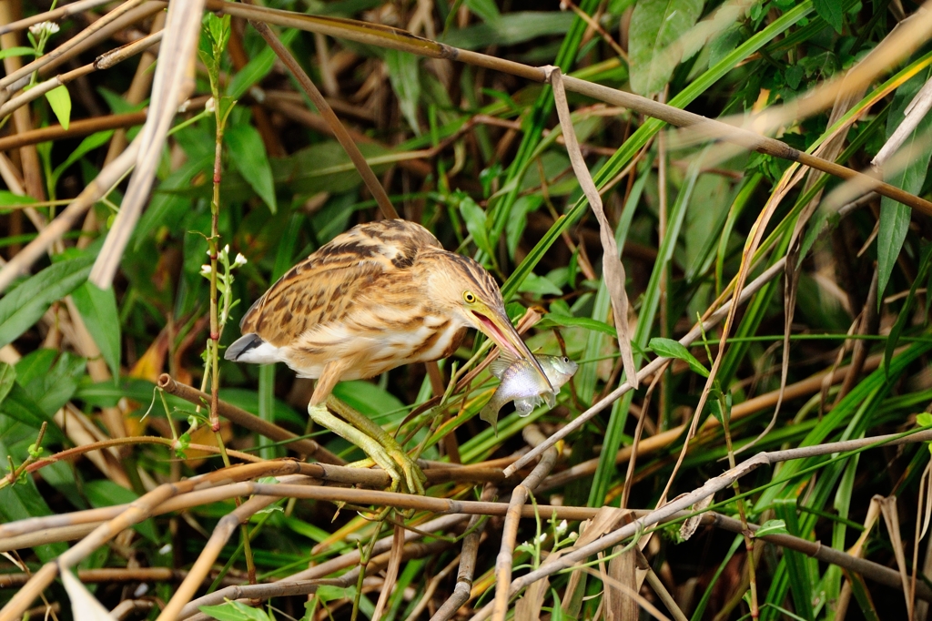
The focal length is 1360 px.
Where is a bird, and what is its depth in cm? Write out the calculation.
Location: (375, 322)
Endpoints: (227, 359), (498, 286)
Apparent size = sqrt((498 - 227)**2 + (359 - 286)**2) = 281 px
Actual size ~ 16.5 cm
Depth = focal length * actual size / apparent size = 1360 * 16.5 / 281 = 79.9 cm
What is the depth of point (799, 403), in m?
0.866
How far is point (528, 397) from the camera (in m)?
0.736
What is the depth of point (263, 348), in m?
0.845
